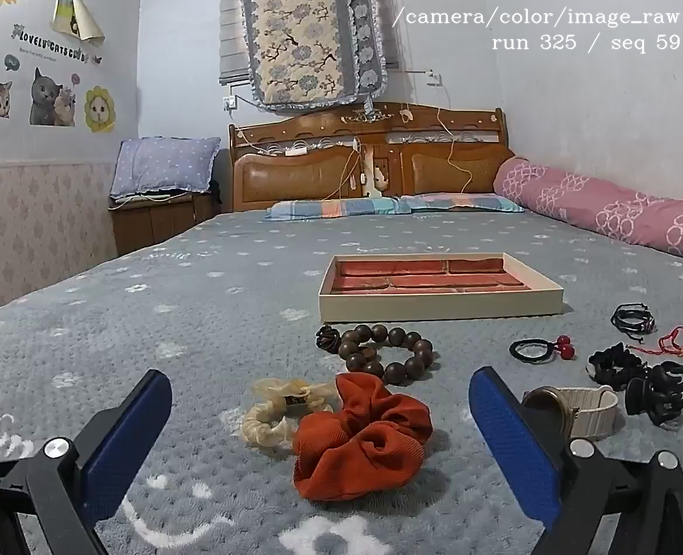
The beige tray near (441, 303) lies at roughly 43 centimetres from the camera.
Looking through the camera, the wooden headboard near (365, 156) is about 208 centimetres away.
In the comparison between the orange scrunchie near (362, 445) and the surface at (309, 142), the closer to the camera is the orange scrunchie near (362, 445).
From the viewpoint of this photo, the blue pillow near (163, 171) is 187 centimetres away.
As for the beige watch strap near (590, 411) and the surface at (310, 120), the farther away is the surface at (310, 120).
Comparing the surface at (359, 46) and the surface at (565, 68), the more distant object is the surface at (359, 46).
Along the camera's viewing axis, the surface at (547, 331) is 38 centimetres out.
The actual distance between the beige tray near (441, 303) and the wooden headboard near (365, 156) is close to 181 centimetres.
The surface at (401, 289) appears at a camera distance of 57 centimetres.
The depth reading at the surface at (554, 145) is 158 centimetres.
